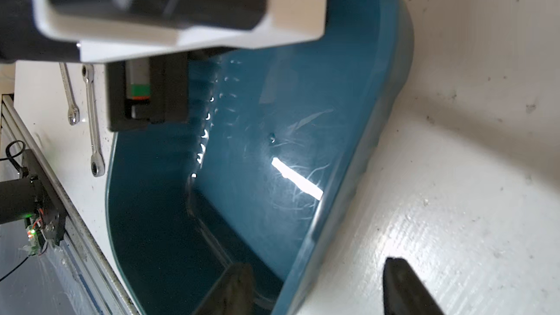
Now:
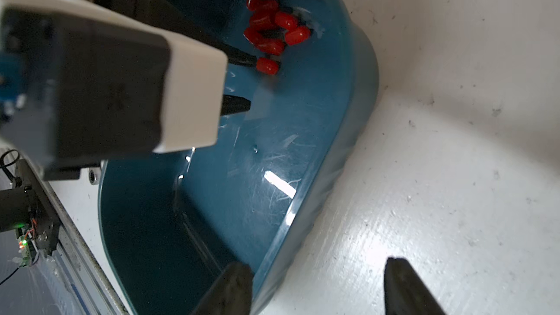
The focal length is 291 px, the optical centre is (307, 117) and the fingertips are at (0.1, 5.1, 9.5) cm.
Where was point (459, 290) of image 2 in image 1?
[482, 304]
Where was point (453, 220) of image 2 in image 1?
[477, 228]
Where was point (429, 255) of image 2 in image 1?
[448, 264]
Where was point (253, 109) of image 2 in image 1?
[265, 92]
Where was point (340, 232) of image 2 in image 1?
[353, 236]
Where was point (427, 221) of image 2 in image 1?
[446, 227]
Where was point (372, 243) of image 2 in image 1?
[384, 249]
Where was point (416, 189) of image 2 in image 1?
[434, 193]
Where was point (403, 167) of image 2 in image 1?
[420, 168]
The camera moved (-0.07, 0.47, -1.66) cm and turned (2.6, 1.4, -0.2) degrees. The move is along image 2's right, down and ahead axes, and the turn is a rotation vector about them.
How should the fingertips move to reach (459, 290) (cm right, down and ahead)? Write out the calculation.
Same point in image 1: (482, 304)
Lens distortion: small
Corrected for the turn = (482, 304) rotated by (-2.6, -1.4, 0.2) degrees = (477, 321)
Shift in y = 321 - 290 = 31 px
Pixels from centre = 321 - 117 = 204 px
Depth = (focal length * move down - pixels from centre * move ahead) / shift = (291 * 0.47 - 204 * (-1.66)) / 31 = (136.77 - (-338.64)) / 31 = 475.41 / 31 = 15.3 cm
Right of the camera: about 8.0 cm
Down from the camera: about 8.5 cm
Offset = (right, down, depth) - fingertips = (8.0, 8.5, 15.3) - (0.1, 5.1, 9.5) = (7.9, 3.4, 5.8) cm
Between the fingers? no
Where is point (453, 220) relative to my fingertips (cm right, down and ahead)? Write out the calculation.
Same point in image 1: (477, 228)
Lens distortion: small
Corrected for the turn = (477, 228) rotated by (-2.6, -1.4, 0.2) degrees = (470, 242)
Shift in y = 242 - 220 = 22 px
Pixels from centre = 242 - 117 = 125 px
Depth = (focal length * move down - pixels from centre * move ahead) / shift = (291 * 0.47 - 125 * (-1.66)) / 22 = (136.77 - (-207.5)) / 22 = 344.27 / 22 = 15.6 cm
Right of the camera: about 7.8 cm
Down from the camera: about 5.2 cm
Offset = (right, down, depth) - fingertips = (7.8, 5.2, 15.6) - (0.1, 5.1, 9.5) = (7.7, 0.1, 6.1) cm
Between the fingers? no
